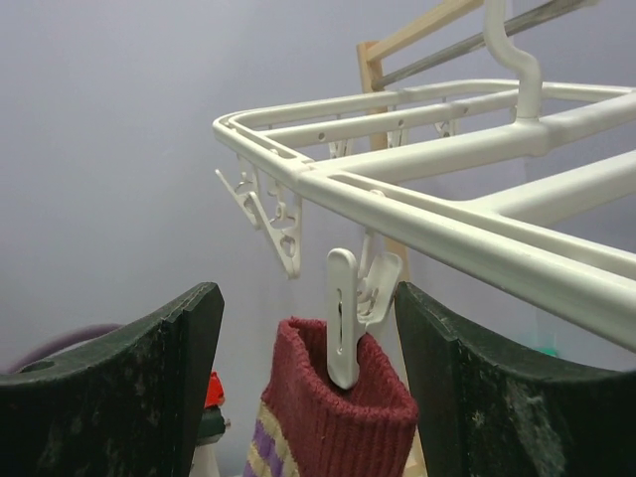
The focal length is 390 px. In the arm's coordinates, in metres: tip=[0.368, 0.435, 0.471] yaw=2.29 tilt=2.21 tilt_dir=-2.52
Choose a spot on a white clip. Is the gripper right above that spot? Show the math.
White clip: pixel (344, 316)
Spot straight below the gripper: (313, 339)
Offset right in the image ≈ 0.014 m
Offset up in the image ≈ -0.004 m
Image right, in the arm's axes = (cos(yaw), sin(yaw)) = (cos(2.29), sin(2.29)) = (-0.659, 0.752)
Image up, in the arm's axes = (-sin(yaw), cos(yaw)) = (-0.752, -0.659)
Move = offset right × image right + offset up × image up = 0.014 × (-0.659, 0.752) + (-0.004) × (-0.752, -0.659) = (-0.006, 0.013) m
Goal = tip + move = (0.368, 0.435) + (-0.006, 0.013) = (0.362, 0.448) m
Distance to move = √((-0.006)² + 0.013²) = 0.014 m
Lined up (within 0.02 m)? 0.014 < 0.02, so yes
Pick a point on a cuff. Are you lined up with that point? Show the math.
Cuff: pixel (337, 412)
Spot straight below the gripper: (313, 339)
Offset right in the image ≈ 0.008 m
Offset up in the image ≈ -0.040 m
Image right, in the arm's axes = (cos(yaw), sin(yaw)) = (cos(2.29), sin(2.29)) = (-0.659, 0.752)
Image up, in the arm's axes = (-sin(yaw), cos(yaw)) = (-0.752, -0.659)
Move = offset right × image right + offset up × image up = 0.008 × (-0.659, 0.752) + (-0.040) × (-0.752, -0.659) = (0.025, 0.032) m
Goal = tip + move = (0.368, 0.435) + (0.025, 0.032) = (0.393, 0.467) m
Distance to move = √(0.025² + 0.032²) = 0.041 m
Lined up (within 0.02 m)? 0.041 ≥ 0.02, so no
